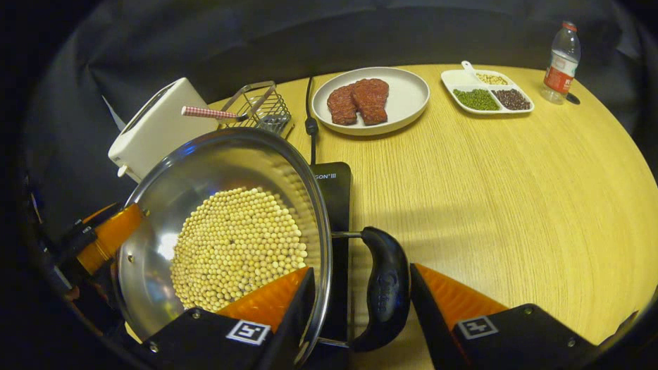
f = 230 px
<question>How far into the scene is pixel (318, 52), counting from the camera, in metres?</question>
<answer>0.428 metres</answer>
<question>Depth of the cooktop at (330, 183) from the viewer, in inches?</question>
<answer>9.8 inches</answer>
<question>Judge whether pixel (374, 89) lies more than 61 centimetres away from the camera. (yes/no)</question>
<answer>no</answer>
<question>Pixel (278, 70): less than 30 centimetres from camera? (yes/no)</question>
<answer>no</answer>
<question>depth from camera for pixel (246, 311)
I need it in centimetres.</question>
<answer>8.4 centimetres</answer>
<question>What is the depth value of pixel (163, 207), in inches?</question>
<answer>9.4 inches</answer>
